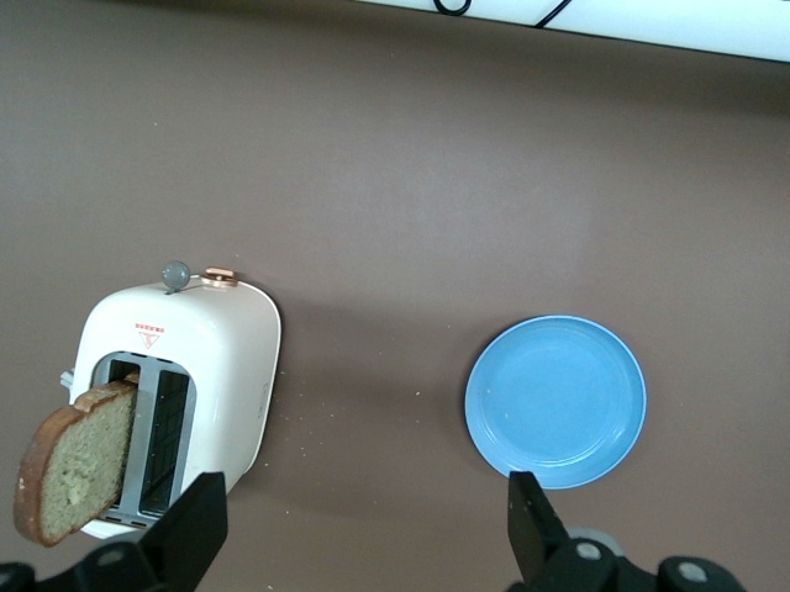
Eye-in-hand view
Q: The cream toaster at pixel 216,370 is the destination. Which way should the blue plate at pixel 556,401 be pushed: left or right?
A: left
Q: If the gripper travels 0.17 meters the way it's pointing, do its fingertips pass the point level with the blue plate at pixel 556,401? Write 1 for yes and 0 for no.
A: 0
